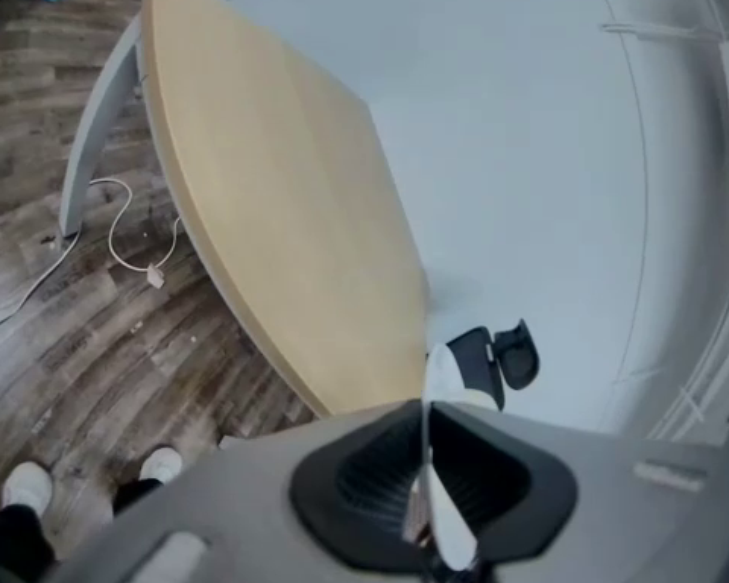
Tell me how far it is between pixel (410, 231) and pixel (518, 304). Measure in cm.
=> 76.8 cm.
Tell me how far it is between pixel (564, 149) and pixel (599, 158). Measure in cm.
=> 21.3 cm.
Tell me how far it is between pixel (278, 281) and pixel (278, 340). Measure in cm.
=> 8.2 cm.
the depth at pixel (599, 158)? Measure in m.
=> 0.644 m.
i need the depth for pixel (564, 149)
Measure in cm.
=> 69.3 cm.
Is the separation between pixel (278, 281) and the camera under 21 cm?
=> Nope.
